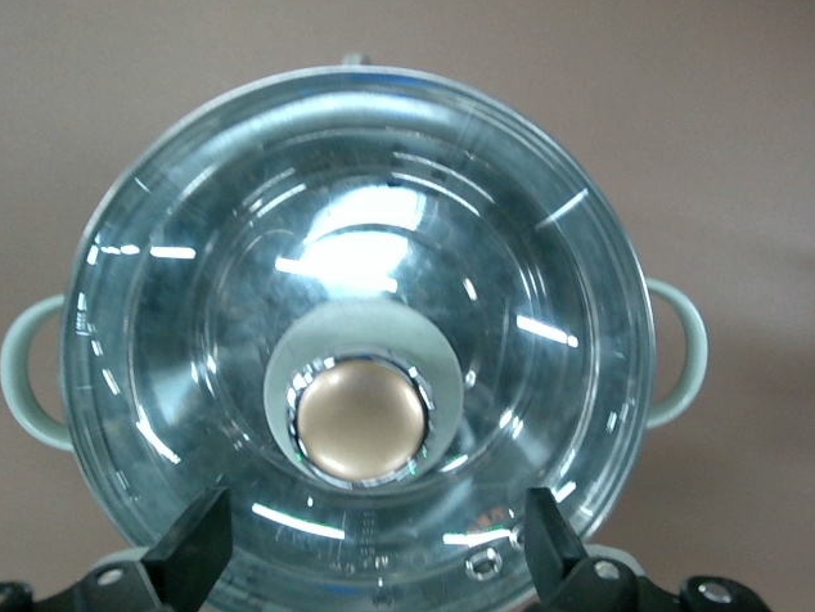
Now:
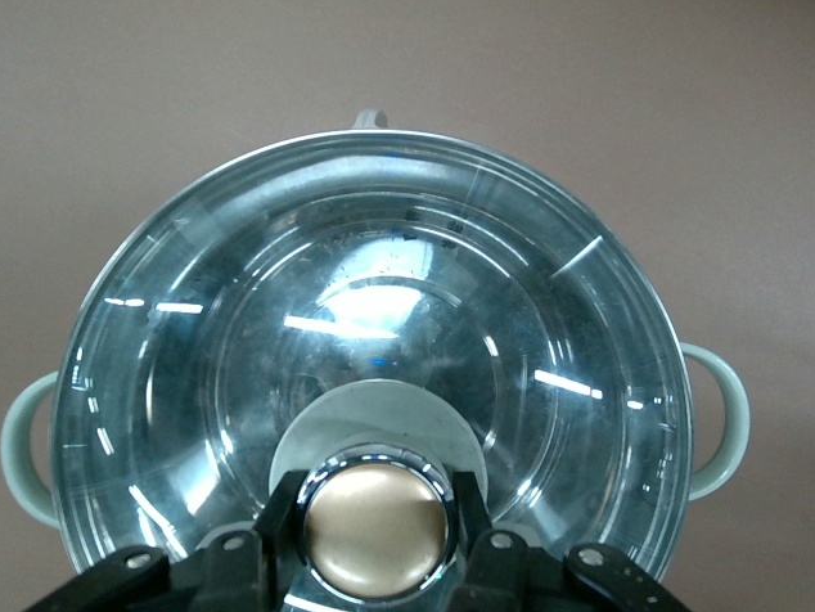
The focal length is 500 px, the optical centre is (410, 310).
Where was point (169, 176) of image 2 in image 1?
[156, 124]
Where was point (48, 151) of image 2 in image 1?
[33, 95]
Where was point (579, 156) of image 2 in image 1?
[559, 109]
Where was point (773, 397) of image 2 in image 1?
[739, 347]
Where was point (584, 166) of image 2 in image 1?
[564, 119]
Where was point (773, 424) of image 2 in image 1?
[738, 372]
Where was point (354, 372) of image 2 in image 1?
hidden
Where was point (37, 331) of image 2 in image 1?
[28, 276]
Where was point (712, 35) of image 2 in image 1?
out of view
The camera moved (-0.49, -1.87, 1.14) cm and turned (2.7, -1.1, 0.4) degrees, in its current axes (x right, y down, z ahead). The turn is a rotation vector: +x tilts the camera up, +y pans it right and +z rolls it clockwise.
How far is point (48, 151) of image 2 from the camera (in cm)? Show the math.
Same point in image 1: (33, 95)
Lens distortion: small
Without the rotation = (33, 95) rotated by (-2.7, 1.1, -0.4) degrees = (53, 128)
Disparity in y = 128 - 151 = -23 px
Pixels from centre = 128 - 310 = -182 px
Depth = (focal length * move down - pixels from centre * move ahead) / disparity = (500 * (-1.87) - (-182) * 1.14) / (-23) = (-935 - (-207.48)) / (-23) = -727.52 / (-23) = 31.6 cm
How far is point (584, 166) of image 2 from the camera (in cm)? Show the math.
Same point in image 1: (564, 119)
Lens distortion: small
Without the rotation = (564, 119) rotated by (-2.7, 1.1, -0.4) degrees = (571, 143)
Disparity in y = 143 - 166 = -23 px
Pixels from centre = 143 - 310 = -167 px
Depth = (focal length * move down - pixels from centre * move ahead) / disparity = (500 * (-1.87) - (-167) * 1.14) / (-23) = (-935 - (-190.38)) / (-23) = -744.62 / (-23) = 32.4 cm
